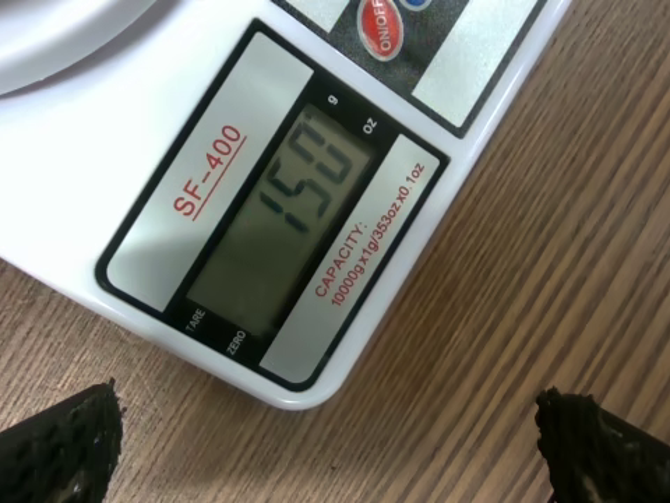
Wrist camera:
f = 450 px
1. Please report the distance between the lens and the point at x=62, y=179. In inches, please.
3.8 inches.
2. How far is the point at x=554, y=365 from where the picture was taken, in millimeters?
Estimated at 131 millimeters.
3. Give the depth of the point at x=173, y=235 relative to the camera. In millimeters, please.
The depth is 100 millimeters.
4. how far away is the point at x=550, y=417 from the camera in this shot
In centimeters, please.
Its depth is about 12.5 centimeters.
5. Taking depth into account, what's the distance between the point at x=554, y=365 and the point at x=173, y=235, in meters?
approx 0.111 meters
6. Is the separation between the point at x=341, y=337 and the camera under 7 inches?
yes
